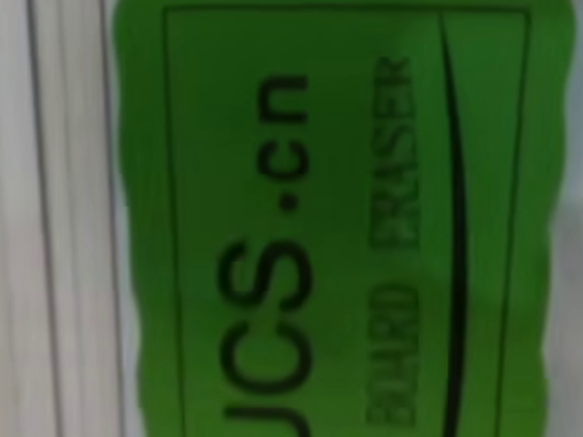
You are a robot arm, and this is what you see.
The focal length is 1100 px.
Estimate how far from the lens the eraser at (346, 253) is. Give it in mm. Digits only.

159

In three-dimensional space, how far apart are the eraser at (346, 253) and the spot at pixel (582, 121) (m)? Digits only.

0.044

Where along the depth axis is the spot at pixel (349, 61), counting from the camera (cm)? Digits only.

14.8

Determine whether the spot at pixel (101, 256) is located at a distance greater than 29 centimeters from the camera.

no

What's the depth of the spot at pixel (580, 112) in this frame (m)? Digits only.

0.172

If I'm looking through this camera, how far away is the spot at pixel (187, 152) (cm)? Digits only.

15.5

